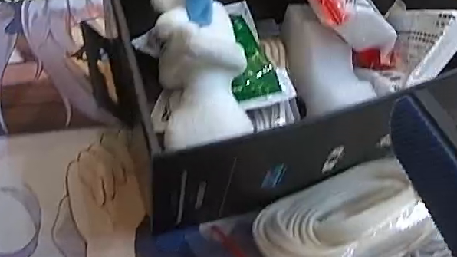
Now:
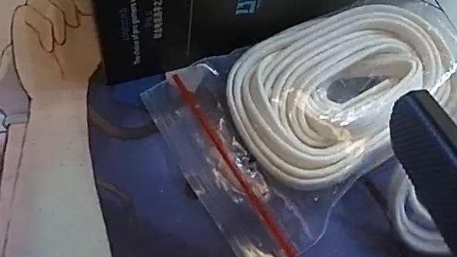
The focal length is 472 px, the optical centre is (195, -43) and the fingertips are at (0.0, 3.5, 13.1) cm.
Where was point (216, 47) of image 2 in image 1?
[245, 208]
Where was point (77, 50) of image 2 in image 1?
[125, 204]
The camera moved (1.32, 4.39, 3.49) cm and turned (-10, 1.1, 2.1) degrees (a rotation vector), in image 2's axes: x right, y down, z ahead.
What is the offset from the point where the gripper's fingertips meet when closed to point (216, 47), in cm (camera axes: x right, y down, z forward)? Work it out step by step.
Same point in image 1: (245, 208)
Lens distortion: too large to triangulate
Depth by eye ≈ 17.1 cm
Right of the camera = (x - centre x) × depth / focal length = (216 - 195) × 17.1 / 472 = 0.8 cm
Down from the camera = (y - centre y) × depth / focal length = (47 - (-43)) × 17.1 / 472 = 3.3 cm
Offset = (right, down, depth) - fingertips = (0.8, 3.3, 17.1) - (0.0, 3.5, 13.1) = (0.8, -0.2, 4.0) cm
Would the fingertips close on that exact spot? no
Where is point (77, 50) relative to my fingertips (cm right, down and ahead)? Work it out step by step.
Same point in image 1: (125, 204)
Lens distortion: too large to triangulate
Depth by eye ≈ 17.8 cm
Right of the camera ≈ -4.6 cm
Down from the camera ≈ 3.6 cm
Offset = (right, down, depth) - fingertips = (-4.6, 3.6, 17.8) - (0.0, 3.5, 13.1) = (-4.6, 0.1, 4.7) cm
Would the fingertips close on that exact spot? no
